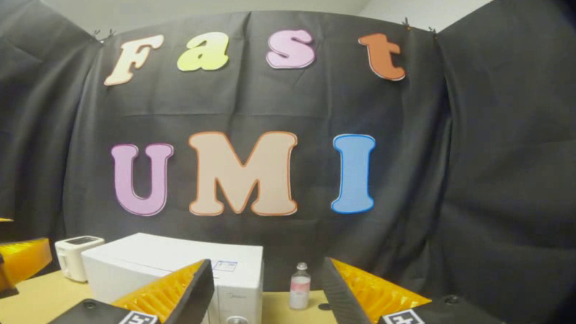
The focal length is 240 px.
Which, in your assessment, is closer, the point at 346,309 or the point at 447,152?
the point at 346,309

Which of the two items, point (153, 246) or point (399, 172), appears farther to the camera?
point (399, 172)

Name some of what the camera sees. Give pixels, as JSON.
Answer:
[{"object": "small clear bottle", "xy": [300, 286]}]

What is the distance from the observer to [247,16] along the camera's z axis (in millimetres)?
837

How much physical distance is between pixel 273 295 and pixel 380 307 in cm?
78.1

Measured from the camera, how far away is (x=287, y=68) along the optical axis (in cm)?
81.9

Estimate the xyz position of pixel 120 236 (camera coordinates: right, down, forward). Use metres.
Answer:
(-0.675, 0.344, 0.712)

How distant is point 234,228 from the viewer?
2.435 ft

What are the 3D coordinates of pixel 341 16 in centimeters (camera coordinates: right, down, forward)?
(26.8, -77.6, 86.4)

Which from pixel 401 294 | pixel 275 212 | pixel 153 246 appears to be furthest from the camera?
pixel 275 212

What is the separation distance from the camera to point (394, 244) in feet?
2.560

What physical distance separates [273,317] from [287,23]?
4.167ft

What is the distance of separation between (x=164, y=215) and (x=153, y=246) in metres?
0.227

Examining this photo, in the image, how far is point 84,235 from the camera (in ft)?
2.281

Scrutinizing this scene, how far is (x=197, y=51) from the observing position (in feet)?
2.632

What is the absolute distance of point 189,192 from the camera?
29.26 inches

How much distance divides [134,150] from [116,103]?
0.286 m

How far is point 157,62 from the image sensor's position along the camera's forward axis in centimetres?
79.6
